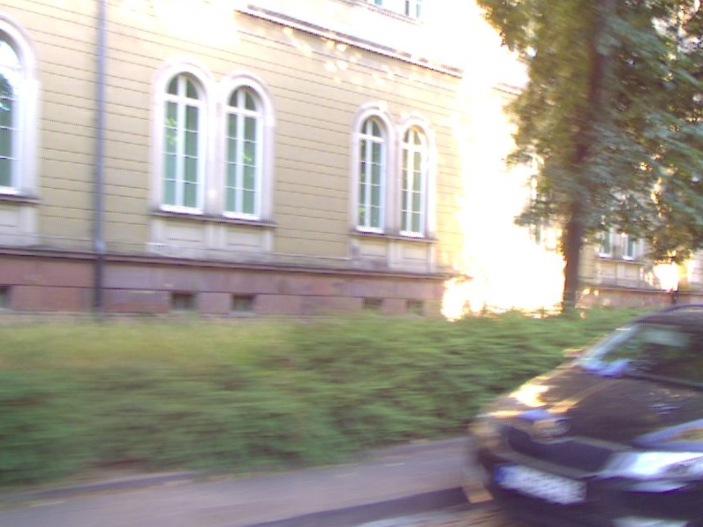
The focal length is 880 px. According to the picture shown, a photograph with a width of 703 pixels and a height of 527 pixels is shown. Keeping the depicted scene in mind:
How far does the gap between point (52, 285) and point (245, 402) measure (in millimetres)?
13292

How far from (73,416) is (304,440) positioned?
5.58 ft

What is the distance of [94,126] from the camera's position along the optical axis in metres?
19.2

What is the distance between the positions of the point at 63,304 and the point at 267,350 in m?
12.0

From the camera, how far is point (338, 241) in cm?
2408

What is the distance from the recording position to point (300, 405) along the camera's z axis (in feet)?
21.5

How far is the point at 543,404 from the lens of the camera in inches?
209

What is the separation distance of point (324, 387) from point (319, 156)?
57.1 feet

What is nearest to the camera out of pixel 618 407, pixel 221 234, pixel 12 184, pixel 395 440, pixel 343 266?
pixel 618 407

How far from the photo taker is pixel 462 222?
27653 millimetres

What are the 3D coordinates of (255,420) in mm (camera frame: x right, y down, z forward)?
(-693, 1089, 6258)

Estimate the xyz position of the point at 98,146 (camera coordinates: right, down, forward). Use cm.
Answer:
(-551, -243, 1914)

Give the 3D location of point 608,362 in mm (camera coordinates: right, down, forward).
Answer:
(1851, 687, 6324)

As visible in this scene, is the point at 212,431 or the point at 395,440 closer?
the point at 212,431

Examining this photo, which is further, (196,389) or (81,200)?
(81,200)

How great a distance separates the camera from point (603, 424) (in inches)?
193

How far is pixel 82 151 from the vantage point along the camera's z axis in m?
19.0

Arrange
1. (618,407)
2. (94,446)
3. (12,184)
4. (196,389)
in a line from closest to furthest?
(618,407) → (94,446) → (196,389) → (12,184)

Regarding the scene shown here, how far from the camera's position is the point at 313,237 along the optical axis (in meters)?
23.5

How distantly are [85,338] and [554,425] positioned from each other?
411 inches

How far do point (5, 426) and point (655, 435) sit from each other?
12.2 feet

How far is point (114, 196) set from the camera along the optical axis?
19.5 metres

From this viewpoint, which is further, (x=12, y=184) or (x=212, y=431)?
(x=12, y=184)
